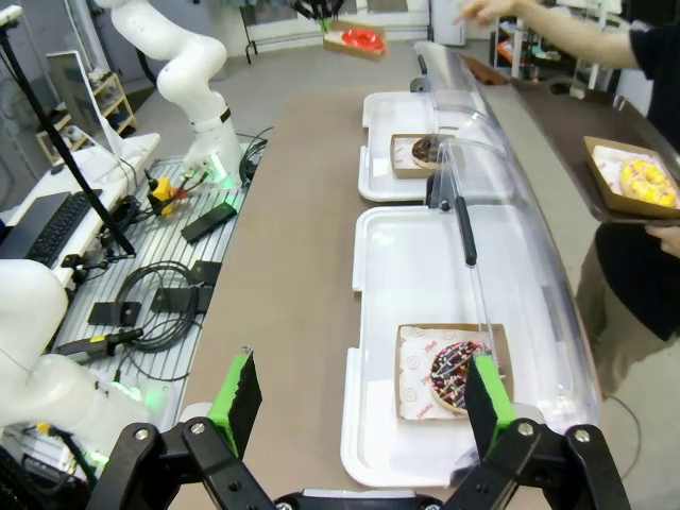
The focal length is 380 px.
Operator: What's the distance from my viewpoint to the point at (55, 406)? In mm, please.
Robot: 400 millimetres
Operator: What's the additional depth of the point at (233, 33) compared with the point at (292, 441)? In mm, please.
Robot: 3296 millimetres
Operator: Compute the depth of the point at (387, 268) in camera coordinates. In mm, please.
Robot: 609 millimetres
